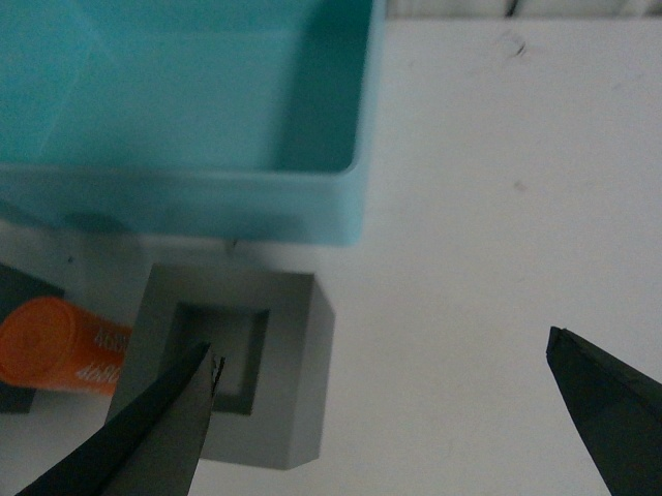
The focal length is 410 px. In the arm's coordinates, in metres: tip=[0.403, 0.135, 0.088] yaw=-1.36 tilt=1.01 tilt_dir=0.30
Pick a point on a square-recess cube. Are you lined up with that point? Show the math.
Square-recess cube: pixel (233, 362)
Going straight down, the gripper lands at: (381, 418)
Gap right in the image ≈ -0.073 m
Gap up in the image ≈ 0.021 m
Image right, in the arm's axes = (cos(yaw), sin(yaw)) = (cos(-1.36), sin(-1.36)) = (0.209, -0.978)
Image up, in the arm's axes = (-sin(yaw), cos(yaw)) = (0.978, 0.209)
Move = gap right × image right + gap up × image up = -0.073 × (0.209, -0.978) + 0.021 × (0.978, 0.209) = (0.005, 0.076) m
Goal = tip + move = (0.403, 0.135) + (0.005, 0.076) = (0.408, 0.211) m
Distance to move = √(0.005² + 0.076²) = 0.076 m
Lined up (within 0.02 m)? 0.076 ≥ 0.02, so no
